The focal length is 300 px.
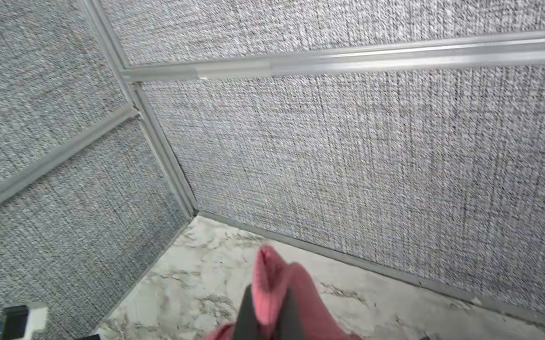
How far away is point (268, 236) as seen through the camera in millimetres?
862

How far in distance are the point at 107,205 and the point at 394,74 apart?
0.783 metres

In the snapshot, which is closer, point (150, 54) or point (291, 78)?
point (291, 78)

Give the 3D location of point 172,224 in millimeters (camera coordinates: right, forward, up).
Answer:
(-337, 1030, -164)

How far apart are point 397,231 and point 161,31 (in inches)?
26.04

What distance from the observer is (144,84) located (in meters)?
0.799

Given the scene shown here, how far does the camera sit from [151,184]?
0.939 meters

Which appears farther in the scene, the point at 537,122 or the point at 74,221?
the point at 74,221

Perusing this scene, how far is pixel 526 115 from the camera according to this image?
40.0 cm

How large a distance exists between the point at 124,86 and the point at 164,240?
481mm

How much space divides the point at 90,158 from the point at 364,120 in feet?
2.244

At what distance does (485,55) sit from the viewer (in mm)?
349

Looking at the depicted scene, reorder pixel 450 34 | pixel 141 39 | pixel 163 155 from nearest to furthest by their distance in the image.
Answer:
pixel 450 34
pixel 141 39
pixel 163 155

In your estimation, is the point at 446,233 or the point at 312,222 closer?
the point at 446,233

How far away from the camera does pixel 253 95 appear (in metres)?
0.629

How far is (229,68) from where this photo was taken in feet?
1.955

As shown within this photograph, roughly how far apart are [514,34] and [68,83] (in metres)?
0.856

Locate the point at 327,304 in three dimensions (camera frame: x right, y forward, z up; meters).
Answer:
(0.117, 0.676, -0.264)

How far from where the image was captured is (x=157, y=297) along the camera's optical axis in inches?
31.94

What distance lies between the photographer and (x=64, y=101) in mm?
700

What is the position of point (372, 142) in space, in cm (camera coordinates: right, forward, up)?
(18.4, 55.2, 5.1)

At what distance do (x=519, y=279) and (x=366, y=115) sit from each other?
39.1cm

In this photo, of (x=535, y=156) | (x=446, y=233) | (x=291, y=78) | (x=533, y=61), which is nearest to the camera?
(x=533, y=61)
